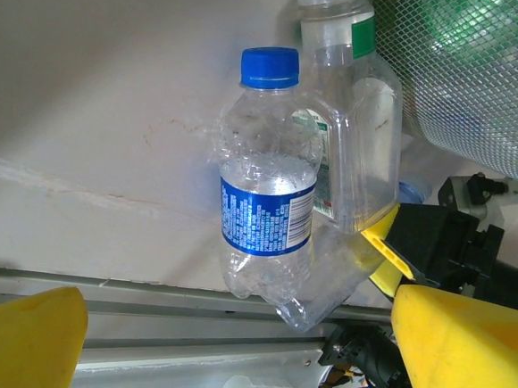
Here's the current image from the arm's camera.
Input: If the green tag at pixel <362, 30> rolls and bumps the blue-capped bottle at pixel <271, 138>, does the blue-capped bottle at pixel <271, 138> get pushed right or left as the camera sees it?
1) left 2) right
Output: 1
Input: Suppose the frame were flipped horizontally; would the blue-capped bottle at pixel <271, 138> then be rightward of the green tag at pixel <362, 30>?
1) no 2) yes
Output: 2
Input: Calling sorted(objects, key=lambda o: o.y) on pixel coordinates with y pointing down, which is last, the blue-capped bottle at pixel <271, 138> or the blue cap at pixel <271, 67>?
1) the blue-capped bottle 2) the blue cap
Output: 1
Input: Suppose you tipped the photo onto its side so its top edge faced right. Which of the blue cap at pixel <271, 67> or the blue-capped bottle at pixel <271, 138> would sit nearer the right edge?
1) the blue cap 2) the blue-capped bottle
Output: 1
